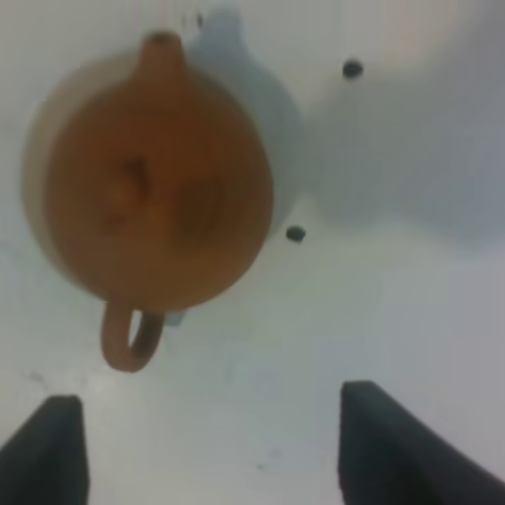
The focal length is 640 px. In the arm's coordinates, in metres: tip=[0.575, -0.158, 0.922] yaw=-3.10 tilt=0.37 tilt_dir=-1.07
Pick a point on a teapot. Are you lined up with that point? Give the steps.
Teapot: at (159, 200)
Going straight down, the gripper lands at: (239, 295)
Error right in the image ≈ -0.024 m
Error up in the image ≈ 0.041 m
Image right, in the arm's axes = (cos(yaw), sin(yaw)) = (cos(-3.10), sin(-3.10)) = (-0.999, -0.042)
Image up, in the arm's axes = (-sin(yaw), cos(yaw)) = (0.042, -0.999)
Move = error right × image right + error up × image up = -0.024 × (-0.999, -0.042) + 0.041 × (0.042, -0.999) = (0.026, -0.040) m
Target = tip + move = (0.575, -0.158) + (0.026, -0.040) = (0.601, -0.198) m
Distance to move = √(0.026² + (-0.040)²) = 0.048 m
Lined up (within 0.02 m)? 0.048 ≥ 0.02, so no
